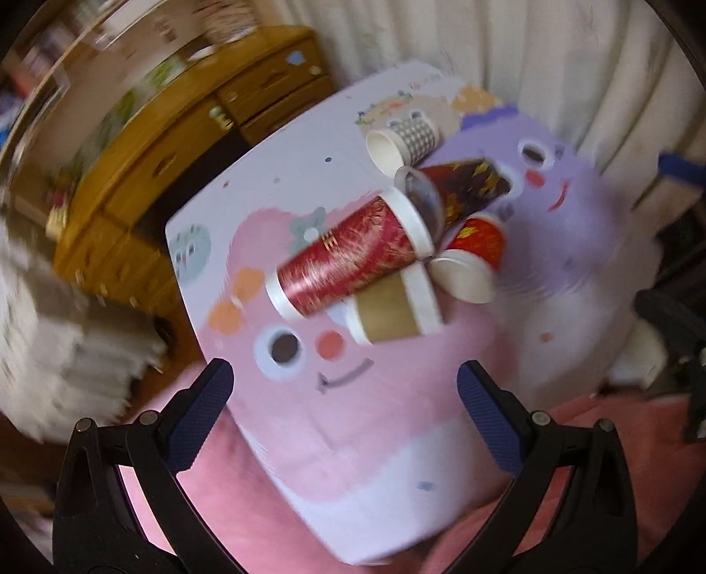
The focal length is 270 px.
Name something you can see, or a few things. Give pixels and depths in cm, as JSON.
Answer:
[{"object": "dark cup", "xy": [459, 188], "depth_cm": 31.8}, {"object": "short red cup", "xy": [472, 261], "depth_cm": 28.9}, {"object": "brown cup", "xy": [392, 309], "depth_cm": 31.7}, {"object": "counter", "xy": [353, 463], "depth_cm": 31.8}, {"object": "long red cup", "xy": [353, 258], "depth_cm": 31.9}, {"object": "checked cup", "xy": [404, 144], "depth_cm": 39.4}]

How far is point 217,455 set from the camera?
0.474m

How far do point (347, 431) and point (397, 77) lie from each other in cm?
80.5

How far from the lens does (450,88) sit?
515 mm

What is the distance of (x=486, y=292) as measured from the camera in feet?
0.995

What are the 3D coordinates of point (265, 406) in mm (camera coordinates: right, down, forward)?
(-127, 191, 374)

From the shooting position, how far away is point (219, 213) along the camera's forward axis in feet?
1.771

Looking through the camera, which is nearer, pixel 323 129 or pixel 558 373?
pixel 558 373

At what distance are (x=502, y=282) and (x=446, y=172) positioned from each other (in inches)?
6.93

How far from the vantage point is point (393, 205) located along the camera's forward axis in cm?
30.4

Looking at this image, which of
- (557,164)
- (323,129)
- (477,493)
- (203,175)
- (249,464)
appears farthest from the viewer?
(203,175)

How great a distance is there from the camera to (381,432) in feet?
1.065

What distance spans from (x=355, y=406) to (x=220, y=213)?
0.475m

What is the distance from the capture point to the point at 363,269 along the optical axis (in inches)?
12.57

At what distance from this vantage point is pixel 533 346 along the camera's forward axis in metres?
0.309

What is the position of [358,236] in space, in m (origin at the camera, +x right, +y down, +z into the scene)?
(0.013, -0.054, 0.315)

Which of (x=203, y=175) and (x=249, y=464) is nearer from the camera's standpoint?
(x=249, y=464)

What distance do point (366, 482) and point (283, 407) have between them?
0.548 feet
